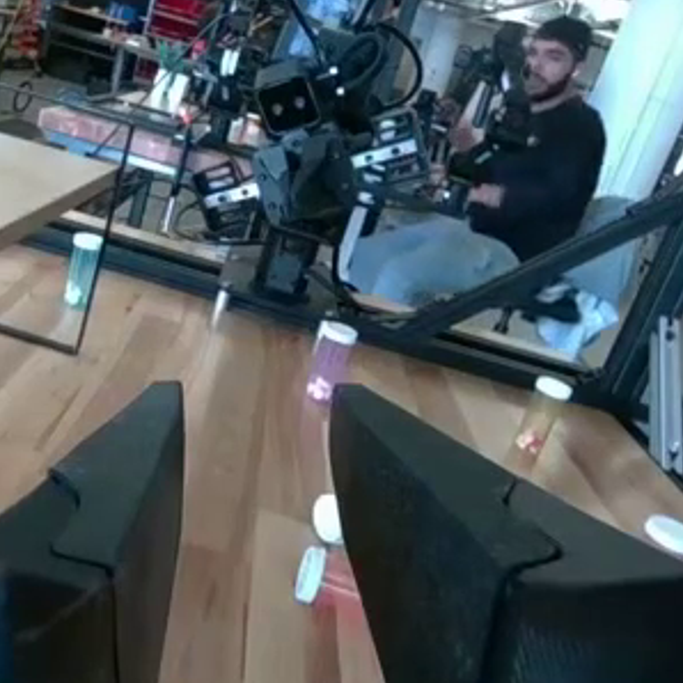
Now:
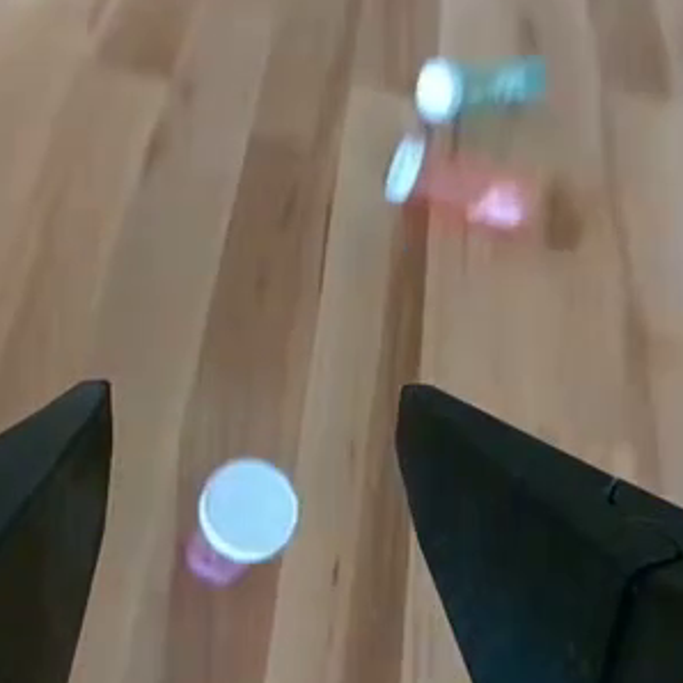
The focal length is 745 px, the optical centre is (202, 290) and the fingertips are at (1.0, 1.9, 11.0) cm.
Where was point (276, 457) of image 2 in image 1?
out of view
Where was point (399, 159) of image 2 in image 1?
[305, 566]
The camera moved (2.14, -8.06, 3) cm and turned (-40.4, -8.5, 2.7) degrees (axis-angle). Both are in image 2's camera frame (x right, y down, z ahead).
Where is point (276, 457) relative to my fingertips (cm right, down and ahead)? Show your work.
Match in image 1: out of view, so can't triangulate
Estimated depth ≈ 27.4 cm
Right of the camera = (x - centre x) · depth / focal length = (276 - 202) · 27.4 / 745 = 2.7 cm
Down from the camera = (y - centre y) · depth / focal length = (457 - 290) · 27.4 / 745 = 6.1 cm
Offset = (right, down, depth) - fingertips = (2.7, 6.1, 27.4) - (1.0, 1.9, 11.0) = (1.7, 4.2, 16.4) cm
Between the fingers? no
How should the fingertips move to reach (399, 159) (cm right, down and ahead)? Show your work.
Match in image 1: (305, 566)
Lens distortion: small
With the camera's turn undone = (305, 566) rotated by (40.4, 8.5, -2.7) degrees = (426, 9)
Disparity in y = 9 - 159 = -150 px
Pixels from centre = 9 - 290 = -281 px
Depth = (focal length · move down - pixels from centre · move ahead) / disparity = (745 · (-8.06) - (-281) · 3) / (-150) = (-6004.7 - (-843)) / (-150) = -5161.7 / (-150) = 34.4 cm
Right of the camera = (x - centre x) · depth / focal length = (399 - 202) · 34.4 / 745 = 9.1 cm
Down from the camera = (y - centre y) · depth / focal length = (159 - 290) · 34.4 / 745 = -6.0 cm
Offset = (right, down, depth) - fingertips = (9.1, -6.0, 34.4) - (1.0, 1.9, 11.0) = (8.1, -7.9, 23.4) cm
Between the fingers? no
